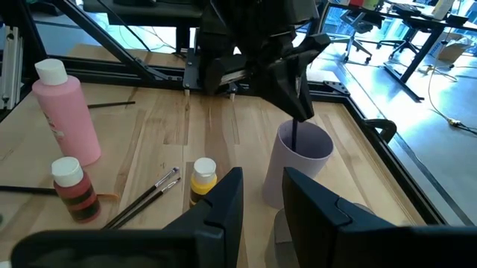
How far forward is the purple cup at 302,161, measured from the fingertips along where the gripper points?
A: 9.1 centimeters
B: 17.0 centimeters
B
tcp to the thin paintbrush at 294,135 along the approach axis, how far
A: 22.4 centimeters
B: 41.9 centimeters
A
How far across, left or right, is the thin paintbrush at 294,135 from the jaws?
A: left: 6.0 centimeters
B: right: 6.0 centimeters
B
What direction, left or right, puts the gripper in line with the purple cup at 302,161?
A: right
B: left
A
